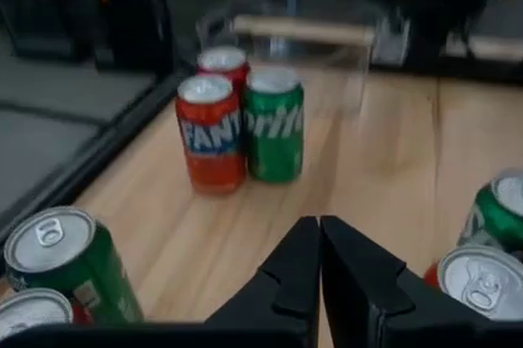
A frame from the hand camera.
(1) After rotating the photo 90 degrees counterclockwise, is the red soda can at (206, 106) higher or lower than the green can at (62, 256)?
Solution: higher
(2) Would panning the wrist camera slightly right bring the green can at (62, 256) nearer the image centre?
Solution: no
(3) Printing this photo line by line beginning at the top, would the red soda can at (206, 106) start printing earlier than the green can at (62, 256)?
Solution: yes
